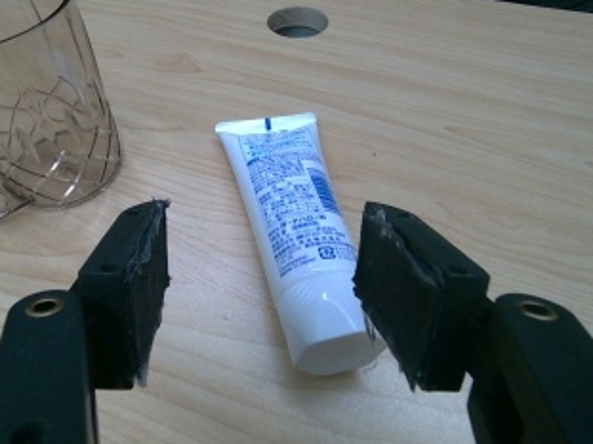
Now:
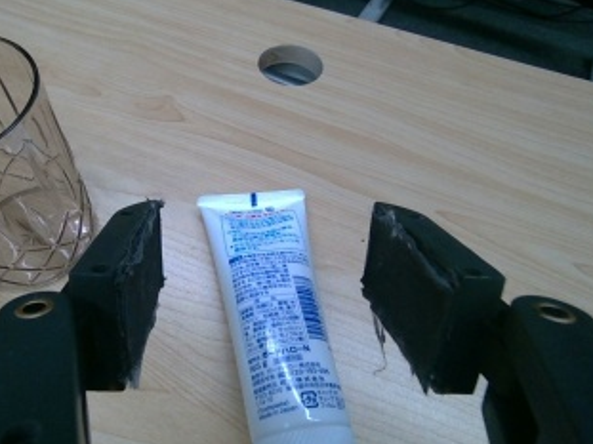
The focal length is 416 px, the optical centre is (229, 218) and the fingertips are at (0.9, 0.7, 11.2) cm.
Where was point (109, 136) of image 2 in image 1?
[132, 87]
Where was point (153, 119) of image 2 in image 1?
[172, 72]
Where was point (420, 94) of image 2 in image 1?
[423, 36]
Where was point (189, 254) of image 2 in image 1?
[211, 173]
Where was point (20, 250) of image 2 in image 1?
[53, 179]
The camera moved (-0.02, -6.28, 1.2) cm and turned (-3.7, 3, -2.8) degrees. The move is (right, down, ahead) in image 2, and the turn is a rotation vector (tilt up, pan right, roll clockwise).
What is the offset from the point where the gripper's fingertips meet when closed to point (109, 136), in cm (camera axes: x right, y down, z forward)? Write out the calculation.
Same point in image 1: (132, 87)
Lens distortion: small
With the camera's turn undone = (132, 87) rotated by (3.7, -3, 2.8) degrees = (114, 49)
Parallax in y = 49 - 136 = -87 px
Pixels from centre = 49 - 218 = -169 px
Depth = (focal length × move down - pixels from centre × move ahead) / parallax = (416 × (-6.28) - (-169) × 1.2) / (-87) = (-2612.48 - (-202.8)) / (-87) = -2409.68 / (-87) = 27.7 cm
Right of the camera = (x - centre x) × depth / focal length = (109 - 229) × 27.7 / 416 = -8.0 cm
Down from the camera = (y - centre y) × depth / focal length = (136 - 218) × 27.7 / 416 = -5.5 cm
From the fingertips = (right, down, depth) - fingertips = (-8.0, -5.5, 27.7) - (0.9, 0.7, 11.2) = (-8.9, -6.2, 16.5) cm
If I closed now, would that point be between the fingertips? no
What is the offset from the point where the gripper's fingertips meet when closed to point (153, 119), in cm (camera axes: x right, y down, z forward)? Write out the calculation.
Same point in image 1: (172, 72)
Lens distortion: small
With the camera's turn undone = (172, 72) rotated by (3.7, -3, 2.8) degrees = (156, 36)
Parallax in y = 36 - 119 = -83 px
Pixels from centre = 36 - 218 = -182 px
Depth = (focal length × move down - pixels from centre × move ahead) / parallax = (416 × (-6.28) - (-182) × 1.2) / (-83) = (-2612.48 - (-218.4)) / (-83) = -2394.08 / (-83) = 28.8 cm
Right of the camera = (x - centre x) × depth / focal length = (153 - 229) × 28.8 / 416 = -5.3 cm
Down from the camera = (y - centre y) × depth / focal length = (119 - 218) × 28.8 / 416 = -6.9 cm
From the fingertips = (right, down, depth) - fingertips = (-5.3, -6.9, 28.8) - (0.9, 0.7, 11.2) = (-6.2, -7.6, 17.6) cm
If I closed now, would that point be between the fingertips? no
